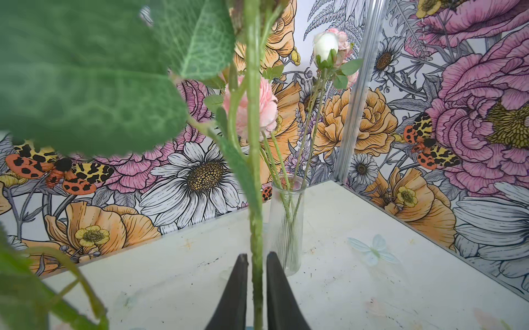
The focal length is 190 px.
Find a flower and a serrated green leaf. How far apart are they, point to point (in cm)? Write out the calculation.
Flower: at (379, 123), depth ≈ 65.4 cm
Serrated green leaf: at (350, 66), depth ≈ 44.0 cm
Offset across the image ≈ 22.6 cm
Depth offset = 65.4 - 44.0 = 21.4 cm
Total distance = sqrt(offset across the image^2 + depth offset^2) = sqrt(22.6^2 + 21.4^2) = 31.1 cm
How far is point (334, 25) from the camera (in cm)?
55.9
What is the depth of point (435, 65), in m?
0.500
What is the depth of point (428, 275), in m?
0.418
